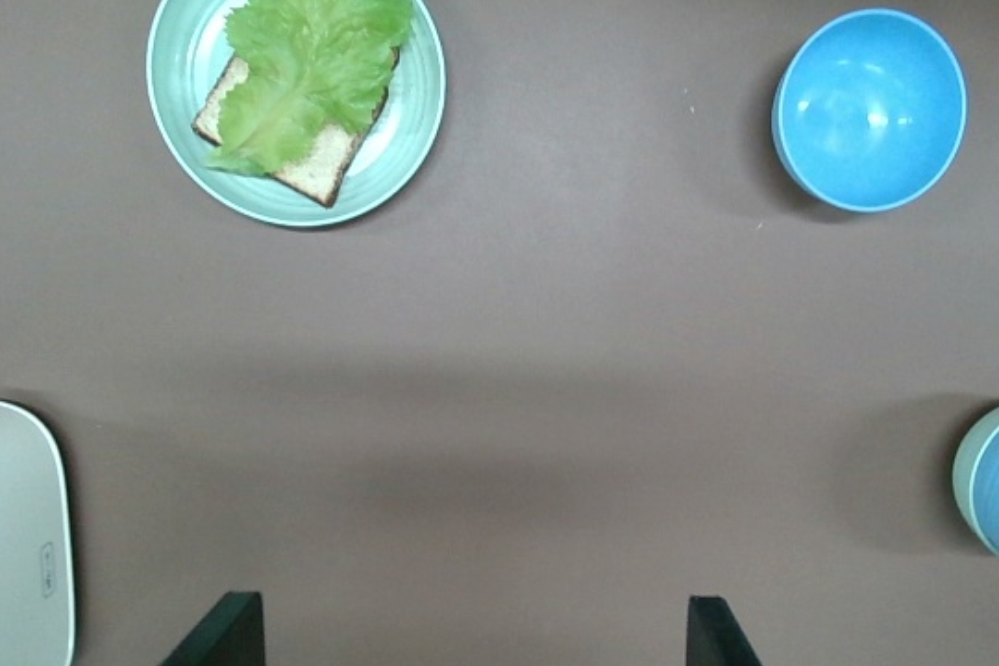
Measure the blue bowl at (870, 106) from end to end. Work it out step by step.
Actual span ≈ 13.1 cm
Endpoints: (827, 200), (917, 19)
Span in pixels = sqrt((917 - 827)^2 + (200 - 19)^2) = 202 px
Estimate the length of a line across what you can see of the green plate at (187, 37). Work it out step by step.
Actual span ≈ 19.8 cm
Endpoints: (147, 75), (444, 75)
Span in pixels = 444 - 147 = 297 px
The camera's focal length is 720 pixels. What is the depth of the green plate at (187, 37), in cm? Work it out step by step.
Distance = focal length * actual span / span in pixels = 720 * 19.8 / 297 = 48.0 cm
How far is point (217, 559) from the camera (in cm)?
54.5
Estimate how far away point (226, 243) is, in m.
0.512
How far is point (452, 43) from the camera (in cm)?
50.2
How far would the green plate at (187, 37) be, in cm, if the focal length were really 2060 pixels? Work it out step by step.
Distance = focal length * actual span / span in pixels = 2060 * 19.8 / 297 = 137.3 cm
